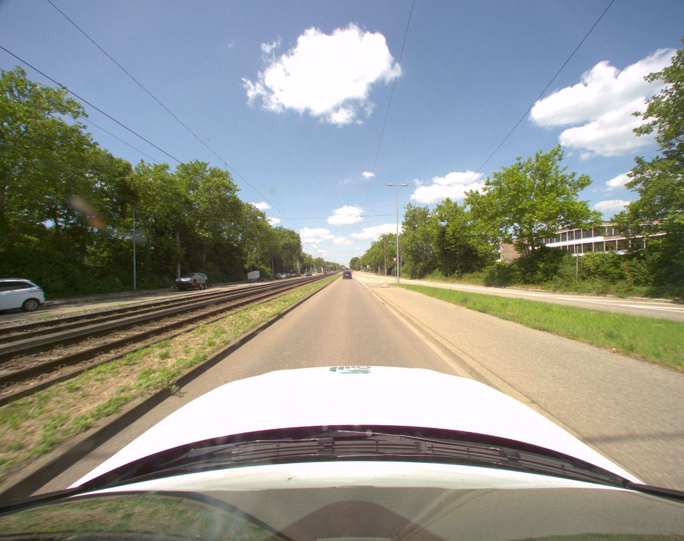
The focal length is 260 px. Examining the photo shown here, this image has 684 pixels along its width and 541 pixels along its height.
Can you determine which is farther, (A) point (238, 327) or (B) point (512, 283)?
(B) point (512, 283)

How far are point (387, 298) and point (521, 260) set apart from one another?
18.6 meters

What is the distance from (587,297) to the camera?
15.6m

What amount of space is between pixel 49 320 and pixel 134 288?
826 inches

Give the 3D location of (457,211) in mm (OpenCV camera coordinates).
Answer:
(14493, -7451, 33515)

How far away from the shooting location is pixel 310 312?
30.9ft

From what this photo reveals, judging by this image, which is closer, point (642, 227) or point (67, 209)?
point (642, 227)

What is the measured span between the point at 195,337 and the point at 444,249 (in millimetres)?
35172

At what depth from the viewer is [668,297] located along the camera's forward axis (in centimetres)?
1378

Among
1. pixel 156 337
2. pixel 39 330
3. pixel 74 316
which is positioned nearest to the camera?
pixel 156 337

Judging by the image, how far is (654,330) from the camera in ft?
17.6

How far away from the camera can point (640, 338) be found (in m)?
4.30

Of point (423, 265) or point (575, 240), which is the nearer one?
point (423, 265)

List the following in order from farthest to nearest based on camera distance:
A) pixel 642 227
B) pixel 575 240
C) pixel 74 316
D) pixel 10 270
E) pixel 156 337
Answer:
pixel 575 240, pixel 10 270, pixel 642 227, pixel 74 316, pixel 156 337

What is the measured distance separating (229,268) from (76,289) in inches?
1074

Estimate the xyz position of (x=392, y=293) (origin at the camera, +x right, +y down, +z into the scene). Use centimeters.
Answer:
(263, 138, 1459)

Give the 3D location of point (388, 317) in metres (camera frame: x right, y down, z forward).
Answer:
(1.33, 1.53, 8.26)

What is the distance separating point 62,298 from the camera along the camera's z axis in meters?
19.0

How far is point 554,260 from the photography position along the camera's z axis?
71.4 feet

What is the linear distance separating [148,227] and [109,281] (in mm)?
12359

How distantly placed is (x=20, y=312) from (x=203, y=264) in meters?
28.4

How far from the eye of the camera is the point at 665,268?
570 inches

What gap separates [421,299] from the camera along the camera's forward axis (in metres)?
11.3
